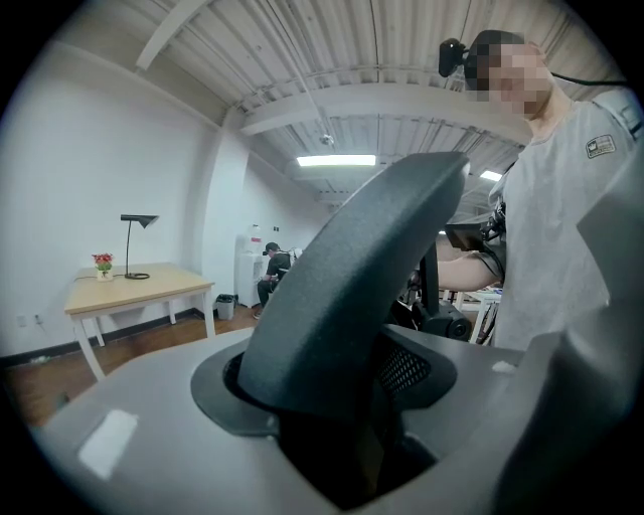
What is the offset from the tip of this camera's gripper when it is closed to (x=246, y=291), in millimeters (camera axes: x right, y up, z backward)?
(-1193, -513, -2030)

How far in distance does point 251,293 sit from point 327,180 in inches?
137.23

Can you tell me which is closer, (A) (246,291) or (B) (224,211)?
(B) (224,211)

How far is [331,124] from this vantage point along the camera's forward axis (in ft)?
6.044

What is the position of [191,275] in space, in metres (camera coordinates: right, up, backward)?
(-1.121, -0.177, -1.046)

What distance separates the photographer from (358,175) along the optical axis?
2.980 m

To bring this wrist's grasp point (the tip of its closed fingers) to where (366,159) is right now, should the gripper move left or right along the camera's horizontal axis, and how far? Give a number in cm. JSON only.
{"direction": "right", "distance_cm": 57.8}

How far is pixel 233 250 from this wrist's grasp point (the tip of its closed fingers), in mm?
2234

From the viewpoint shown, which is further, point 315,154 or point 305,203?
point 305,203

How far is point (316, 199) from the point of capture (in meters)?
5.010

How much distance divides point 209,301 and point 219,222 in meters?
1.126

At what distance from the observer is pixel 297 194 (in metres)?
3.869

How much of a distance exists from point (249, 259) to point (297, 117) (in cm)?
198.8

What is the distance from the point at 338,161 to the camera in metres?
1.954

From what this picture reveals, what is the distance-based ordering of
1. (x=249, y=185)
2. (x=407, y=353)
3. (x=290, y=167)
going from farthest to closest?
(x=290, y=167) → (x=249, y=185) → (x=407, y=353)

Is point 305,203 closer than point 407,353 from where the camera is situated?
No

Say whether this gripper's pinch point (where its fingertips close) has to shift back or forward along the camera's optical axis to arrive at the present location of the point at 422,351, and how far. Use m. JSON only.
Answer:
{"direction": "back", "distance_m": 0.051}

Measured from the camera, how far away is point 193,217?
1.506 m

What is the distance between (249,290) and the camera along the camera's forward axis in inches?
83.76

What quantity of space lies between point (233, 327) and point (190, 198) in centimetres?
165.0

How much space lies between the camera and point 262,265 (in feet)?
7.606

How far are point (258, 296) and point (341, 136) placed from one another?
2936 millimetres

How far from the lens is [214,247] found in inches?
64.79

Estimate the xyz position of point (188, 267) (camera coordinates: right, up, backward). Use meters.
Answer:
(-1.675, -0.159, -1.517)

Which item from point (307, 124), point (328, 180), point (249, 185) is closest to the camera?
point (307, 124)

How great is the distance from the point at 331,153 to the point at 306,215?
2131 mm

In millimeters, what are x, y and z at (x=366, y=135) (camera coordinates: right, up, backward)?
(686, 1893, -1993)
